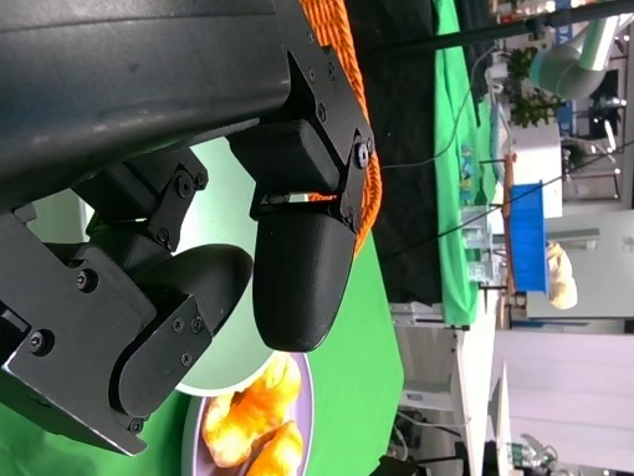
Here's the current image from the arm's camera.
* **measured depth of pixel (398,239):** 108.2 centimetres
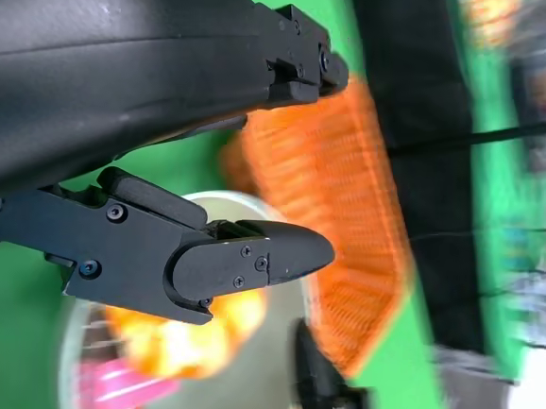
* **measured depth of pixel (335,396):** 19.1 centimetres
